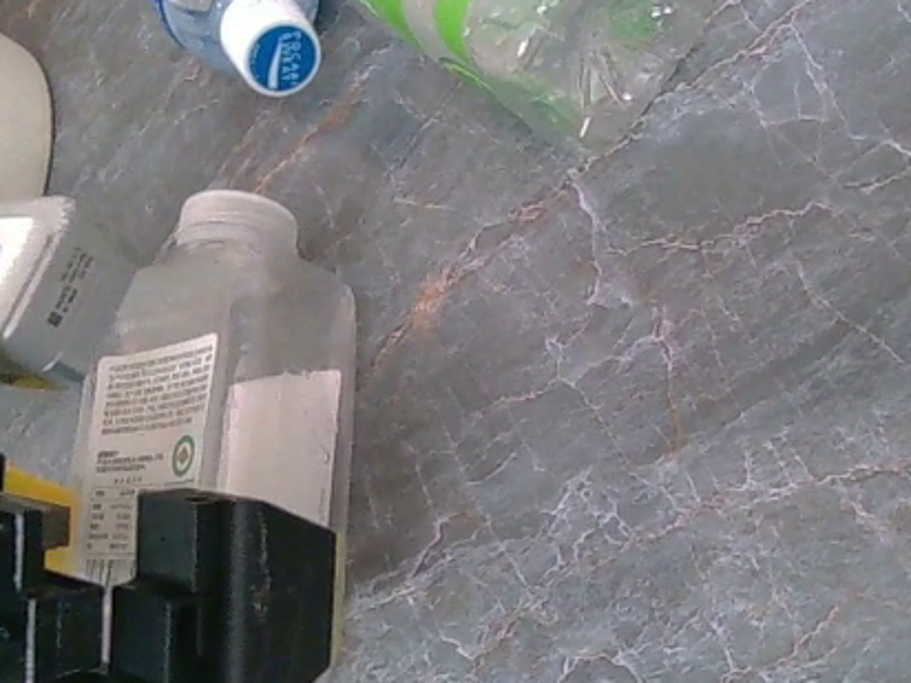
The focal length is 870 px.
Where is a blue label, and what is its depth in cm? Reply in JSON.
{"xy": [284, 58], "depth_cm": 30.0}
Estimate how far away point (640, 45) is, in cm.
23.0
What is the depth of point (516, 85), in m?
0.223
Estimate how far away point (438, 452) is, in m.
0.267
